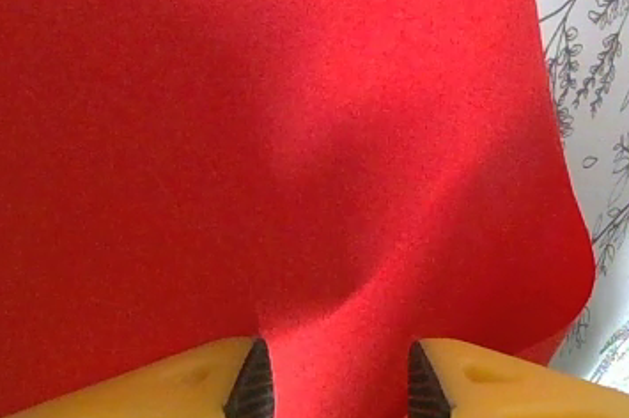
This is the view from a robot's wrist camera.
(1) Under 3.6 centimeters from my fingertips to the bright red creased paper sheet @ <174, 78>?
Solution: no
